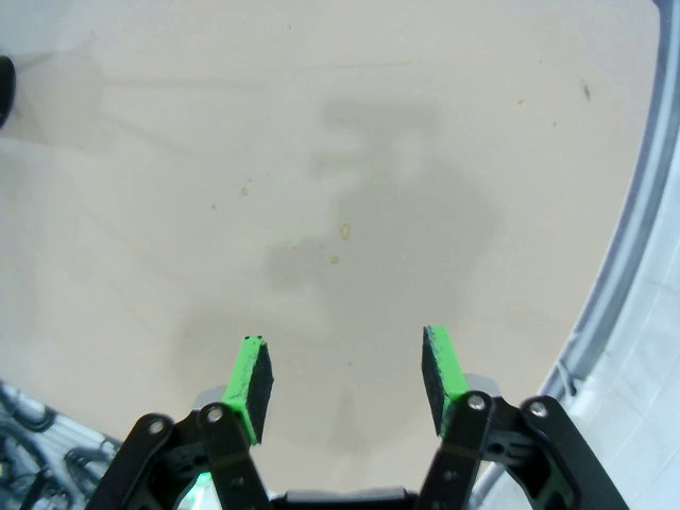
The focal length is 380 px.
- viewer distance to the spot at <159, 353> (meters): 0.31
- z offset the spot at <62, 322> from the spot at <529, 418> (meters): 0.21
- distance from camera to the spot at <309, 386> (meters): 0.32
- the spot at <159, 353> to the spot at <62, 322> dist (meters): 0.11
